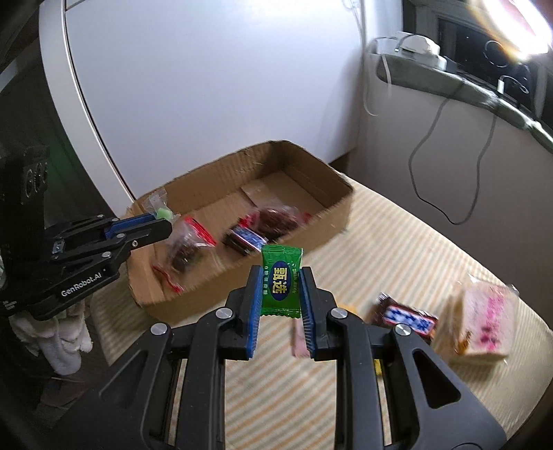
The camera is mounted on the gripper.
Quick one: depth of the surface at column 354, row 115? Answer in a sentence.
In this image, the depth of the surface at column 354, row 115 is roughly 54.4 centimetres.

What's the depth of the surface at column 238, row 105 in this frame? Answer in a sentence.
The surface at column 238, row 105 lies at roughly 32.4 centimetres from the camera.

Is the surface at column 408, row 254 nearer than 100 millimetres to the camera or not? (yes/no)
No.

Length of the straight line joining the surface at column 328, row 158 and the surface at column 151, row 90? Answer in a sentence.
The vector from the surface at column 328, row 158 to the surface at column 151, row 90 has a length of 48.4 centimetres.

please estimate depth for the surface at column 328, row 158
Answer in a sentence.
Along the camera's viewing axis, the surface at column 328, row 158 is 58.1 centimetres out.

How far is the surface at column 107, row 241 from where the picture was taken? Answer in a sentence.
Seen from the camera, the surface at column 107, row 241 lies at a depth of 12.0 centimetres.

